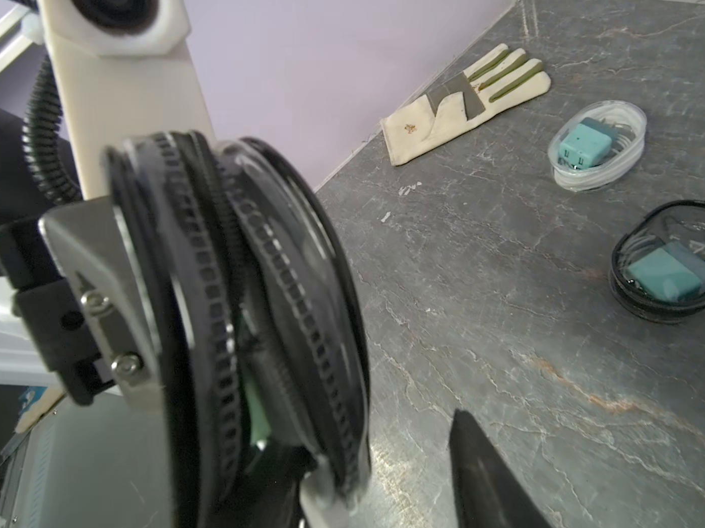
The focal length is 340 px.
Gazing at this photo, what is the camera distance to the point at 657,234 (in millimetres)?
282

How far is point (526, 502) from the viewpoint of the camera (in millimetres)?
66

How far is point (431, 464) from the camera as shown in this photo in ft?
1.085

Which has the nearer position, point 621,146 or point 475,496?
point 475,496

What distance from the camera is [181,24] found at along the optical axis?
9.3cm

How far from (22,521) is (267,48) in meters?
0.805

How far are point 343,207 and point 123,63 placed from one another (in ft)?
1.556

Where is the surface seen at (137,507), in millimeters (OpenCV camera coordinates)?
(-286, 303, 498)

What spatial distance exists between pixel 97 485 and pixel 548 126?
815 millimetres

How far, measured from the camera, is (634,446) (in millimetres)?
260

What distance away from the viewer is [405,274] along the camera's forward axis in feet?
1.442

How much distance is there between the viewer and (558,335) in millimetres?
319

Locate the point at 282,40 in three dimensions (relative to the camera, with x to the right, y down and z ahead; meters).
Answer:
(-0.106, -0.321, 0.508)

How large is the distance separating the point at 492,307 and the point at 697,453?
181mm

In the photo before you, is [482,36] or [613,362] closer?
[613,362]

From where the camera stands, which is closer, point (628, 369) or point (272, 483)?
point (272, 483)

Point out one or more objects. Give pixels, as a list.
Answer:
- round black-rimmed case (255, 314)

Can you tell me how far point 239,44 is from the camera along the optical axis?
491 mm
